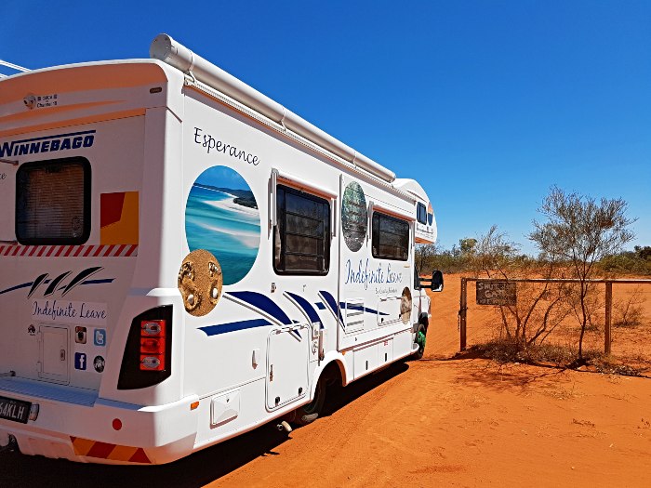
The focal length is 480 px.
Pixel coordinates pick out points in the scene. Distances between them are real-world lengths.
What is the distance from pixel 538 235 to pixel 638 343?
4246 millimetres

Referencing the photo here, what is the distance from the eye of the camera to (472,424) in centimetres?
554

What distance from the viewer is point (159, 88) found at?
307cm

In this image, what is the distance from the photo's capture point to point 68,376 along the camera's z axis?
3.35m

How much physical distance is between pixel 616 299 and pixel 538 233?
10.4m

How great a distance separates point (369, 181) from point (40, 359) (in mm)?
4100

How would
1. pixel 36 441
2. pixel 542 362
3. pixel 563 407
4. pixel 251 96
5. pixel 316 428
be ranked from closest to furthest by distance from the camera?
pixel 36 441
pixel 251 96
pixel 316 428
pixel 563 407
pixel 542 362

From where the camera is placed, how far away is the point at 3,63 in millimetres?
3855

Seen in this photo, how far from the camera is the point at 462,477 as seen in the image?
418cm

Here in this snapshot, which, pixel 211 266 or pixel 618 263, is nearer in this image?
pixel 211 266

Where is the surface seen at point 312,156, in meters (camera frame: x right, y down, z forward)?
(-0.13, -0.88, 4.81)

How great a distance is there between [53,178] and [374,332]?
13.5 ft

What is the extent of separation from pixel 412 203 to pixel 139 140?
546 centimetres

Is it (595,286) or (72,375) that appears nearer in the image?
(72,375)

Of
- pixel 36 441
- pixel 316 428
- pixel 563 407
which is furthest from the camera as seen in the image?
pixel 563 407

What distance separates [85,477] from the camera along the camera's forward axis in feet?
12.8

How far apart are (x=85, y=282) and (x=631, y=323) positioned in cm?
1469

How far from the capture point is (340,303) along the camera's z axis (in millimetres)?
5262

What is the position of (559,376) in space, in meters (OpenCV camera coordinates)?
(3.78, 2.15, 7.69)

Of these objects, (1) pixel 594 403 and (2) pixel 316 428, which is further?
(1) pixel 594 403

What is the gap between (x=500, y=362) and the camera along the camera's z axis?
867 centimetres

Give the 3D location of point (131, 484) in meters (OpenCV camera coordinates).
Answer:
(-1.54, 1.92, 3.78)

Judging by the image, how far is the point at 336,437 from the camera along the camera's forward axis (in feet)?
16.2
